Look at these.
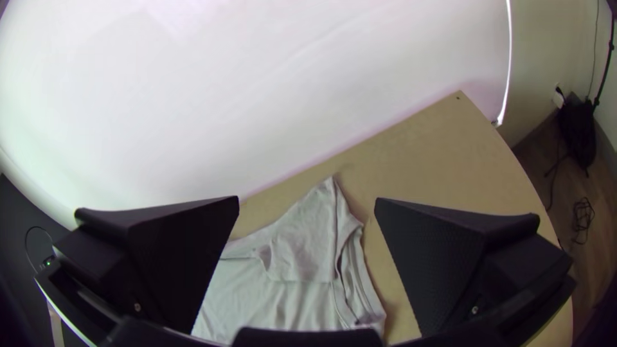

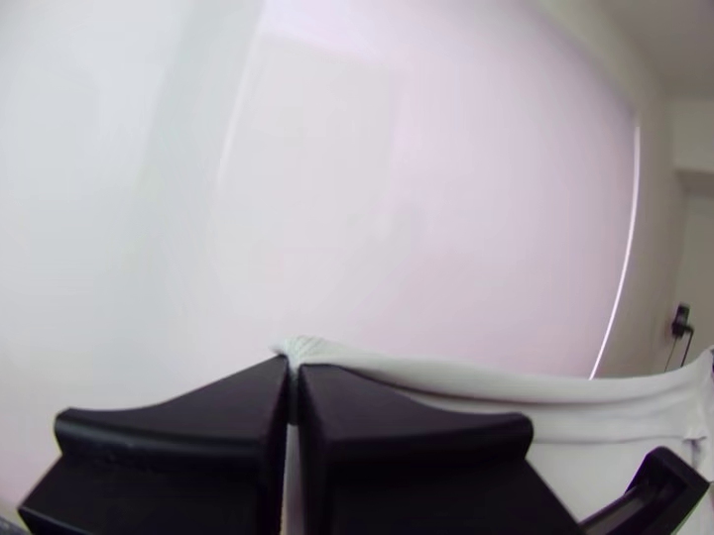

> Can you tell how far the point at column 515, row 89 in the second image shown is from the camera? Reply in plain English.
The estimated depth of the point at column 515, row 89 in the second image shown from the camera is 56.8 cm.
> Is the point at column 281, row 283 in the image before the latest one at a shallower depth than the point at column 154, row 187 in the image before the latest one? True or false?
True.
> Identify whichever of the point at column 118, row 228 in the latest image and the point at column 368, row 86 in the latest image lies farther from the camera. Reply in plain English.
Of the point at column 118, row 228 in the latest image and the point at column 368, row 86 in the latest image, the one sitting further away is the point at column 368, row 86 in the latest image.
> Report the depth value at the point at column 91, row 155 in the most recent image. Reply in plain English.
From where the picture was taken, the point at column 91, row 155 in the most recent image is about 39.6 cm away.
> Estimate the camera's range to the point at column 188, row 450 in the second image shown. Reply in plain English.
The point at column 188, row 450 in the second image shown has a depth from the camera of 3.5 cm.
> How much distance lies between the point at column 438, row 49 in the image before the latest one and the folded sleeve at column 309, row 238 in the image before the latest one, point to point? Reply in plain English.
A string stretched from the point at column 438, row 49 in the image before the latest one to the folded sleeve at column 309, row 238 in the image before the latest one would measure 47.0 cm.
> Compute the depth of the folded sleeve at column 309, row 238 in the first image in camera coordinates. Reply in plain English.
Relative to the camera, the folded sleeve at column 309, row 238 in the first image sits at a depth of 41.2 cm.
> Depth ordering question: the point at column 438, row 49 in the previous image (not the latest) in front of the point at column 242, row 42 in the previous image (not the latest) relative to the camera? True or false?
False.
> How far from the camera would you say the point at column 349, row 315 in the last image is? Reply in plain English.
Relative to the camera, the point at column 349, row 315 in the last image sits at a depth of 53.7 cm.
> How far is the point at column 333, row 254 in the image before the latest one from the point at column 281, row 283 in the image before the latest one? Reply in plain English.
The direct distance between the point at column 333, row 254 in the image before the latest one and the point at column 281, row 283 in the image before the latest one works out to 12.6 cm.
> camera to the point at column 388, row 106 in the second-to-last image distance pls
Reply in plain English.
The camera depth at the point at column 388, row 106 in the second-to-last image is 44.9 cm.
